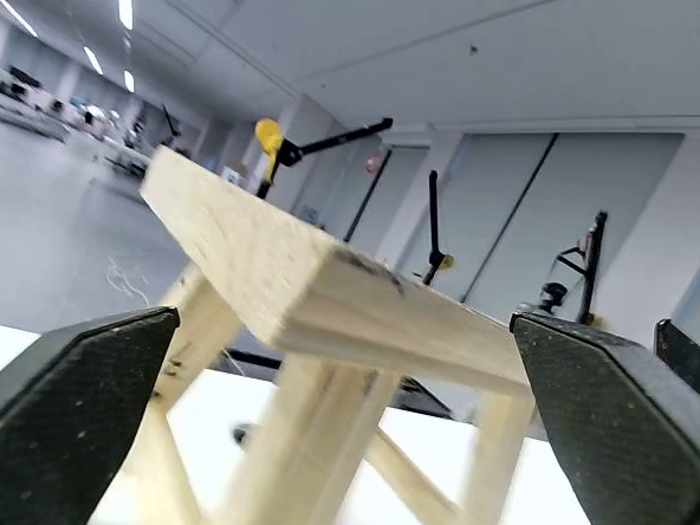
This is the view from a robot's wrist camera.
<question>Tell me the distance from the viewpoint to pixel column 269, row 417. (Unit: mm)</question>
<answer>about 118mm</answer>
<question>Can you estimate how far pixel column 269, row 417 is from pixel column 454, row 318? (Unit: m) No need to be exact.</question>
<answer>about 0.07m</answer>
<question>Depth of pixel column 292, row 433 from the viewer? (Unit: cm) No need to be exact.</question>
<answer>about 11cm</answer>
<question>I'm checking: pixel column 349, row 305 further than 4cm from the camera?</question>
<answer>yes</answer>
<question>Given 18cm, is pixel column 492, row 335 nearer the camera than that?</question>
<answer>yes</answer>
